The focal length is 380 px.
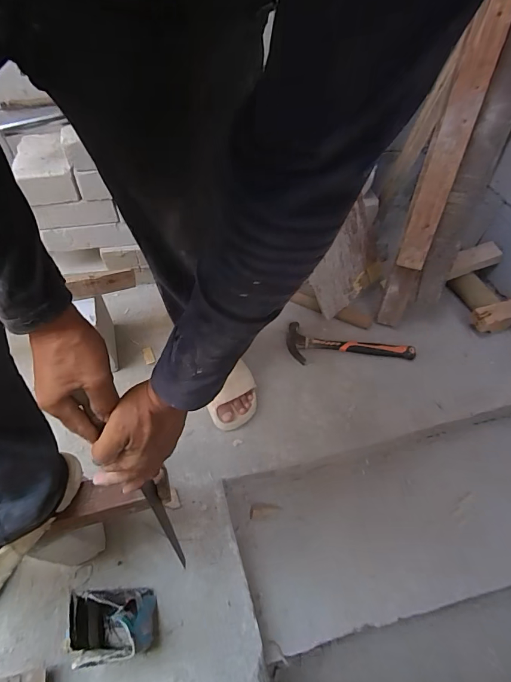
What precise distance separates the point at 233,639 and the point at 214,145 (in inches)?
31.04

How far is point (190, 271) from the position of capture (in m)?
0.599

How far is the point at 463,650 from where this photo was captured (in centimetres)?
89.3

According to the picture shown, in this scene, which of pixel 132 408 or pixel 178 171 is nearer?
pixel 132 408

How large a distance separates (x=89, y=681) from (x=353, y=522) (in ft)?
1.934

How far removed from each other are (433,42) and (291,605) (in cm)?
89.7

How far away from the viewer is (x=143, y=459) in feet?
1.289

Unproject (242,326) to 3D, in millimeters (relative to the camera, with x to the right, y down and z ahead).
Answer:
(-13, -13, 328)

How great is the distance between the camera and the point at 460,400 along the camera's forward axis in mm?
977

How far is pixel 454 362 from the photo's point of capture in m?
1.049

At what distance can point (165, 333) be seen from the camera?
3.642 ft

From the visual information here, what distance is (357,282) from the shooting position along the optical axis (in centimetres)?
111.1

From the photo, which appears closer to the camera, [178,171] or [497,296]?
[178,171]

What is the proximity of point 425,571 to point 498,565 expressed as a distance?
16.5 centimetres

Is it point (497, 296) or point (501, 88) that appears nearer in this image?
point (501, 88)

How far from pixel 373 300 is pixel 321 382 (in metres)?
0.340

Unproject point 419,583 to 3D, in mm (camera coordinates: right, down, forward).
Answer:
(350, 522, 842)

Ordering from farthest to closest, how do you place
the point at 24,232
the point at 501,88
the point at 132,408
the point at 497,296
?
the point at 497,296
the point at 501,88
the point at 132,408
the point at 24,232

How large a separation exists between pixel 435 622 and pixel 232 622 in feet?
1.792

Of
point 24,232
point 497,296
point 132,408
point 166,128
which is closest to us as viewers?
point 24,232

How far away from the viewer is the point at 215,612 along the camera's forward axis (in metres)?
0.692

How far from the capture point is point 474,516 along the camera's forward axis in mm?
933

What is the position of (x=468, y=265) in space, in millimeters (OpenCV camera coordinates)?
(615, -220, 1138)
